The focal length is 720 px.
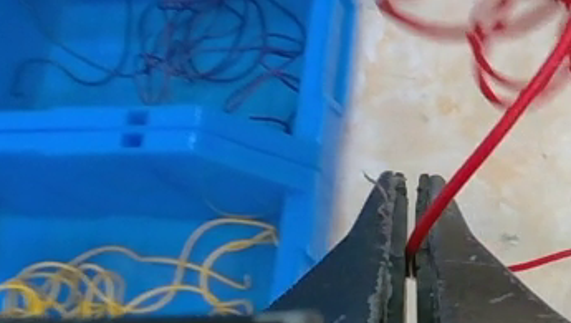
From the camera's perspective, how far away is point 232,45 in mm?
467

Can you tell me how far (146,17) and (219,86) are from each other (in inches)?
3.32

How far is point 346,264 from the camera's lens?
0.322ft

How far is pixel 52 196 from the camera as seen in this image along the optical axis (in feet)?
1.385

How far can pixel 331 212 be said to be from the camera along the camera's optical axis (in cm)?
40.7

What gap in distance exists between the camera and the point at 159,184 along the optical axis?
37.3cm

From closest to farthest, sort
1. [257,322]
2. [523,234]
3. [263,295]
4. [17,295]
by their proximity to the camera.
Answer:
[257,322] < [523,234] < [263,295] < [17,295]

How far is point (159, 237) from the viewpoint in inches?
17.23

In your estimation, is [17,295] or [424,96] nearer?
[424,96]

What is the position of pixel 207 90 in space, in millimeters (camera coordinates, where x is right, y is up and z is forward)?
(-47, 45, 462)

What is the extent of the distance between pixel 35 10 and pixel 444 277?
0.468 m

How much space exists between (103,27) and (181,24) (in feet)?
0.196

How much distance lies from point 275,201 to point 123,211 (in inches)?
4.30

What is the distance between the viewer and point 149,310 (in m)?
0.421

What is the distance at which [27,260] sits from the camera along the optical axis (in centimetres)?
46.8

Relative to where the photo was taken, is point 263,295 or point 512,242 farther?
point 263,295

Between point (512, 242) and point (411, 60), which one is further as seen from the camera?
point (411, 60)

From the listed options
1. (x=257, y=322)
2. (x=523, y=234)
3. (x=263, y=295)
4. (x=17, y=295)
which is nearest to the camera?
(x=257, y=322)

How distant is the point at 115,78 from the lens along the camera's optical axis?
1.617 ft

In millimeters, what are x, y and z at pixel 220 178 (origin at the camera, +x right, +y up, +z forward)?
(-29, -7, 351)

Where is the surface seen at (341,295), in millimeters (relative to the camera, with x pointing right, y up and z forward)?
(7, -16, 87)

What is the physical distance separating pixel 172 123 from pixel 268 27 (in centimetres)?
15.6

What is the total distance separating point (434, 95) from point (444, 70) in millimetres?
17
